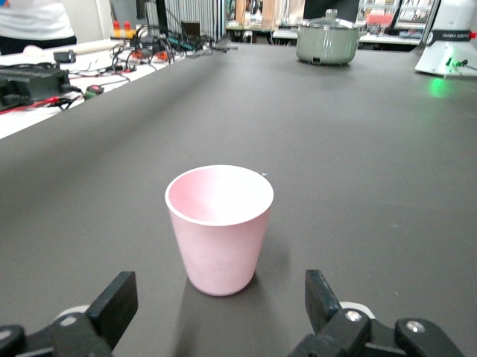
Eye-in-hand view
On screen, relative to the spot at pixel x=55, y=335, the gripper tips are higher.
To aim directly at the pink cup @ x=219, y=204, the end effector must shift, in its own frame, up.
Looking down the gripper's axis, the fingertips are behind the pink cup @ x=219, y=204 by 8.2 centimetres.
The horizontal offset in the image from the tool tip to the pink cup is 0.8 centimetres to the left.
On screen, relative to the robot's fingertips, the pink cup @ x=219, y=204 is higher.
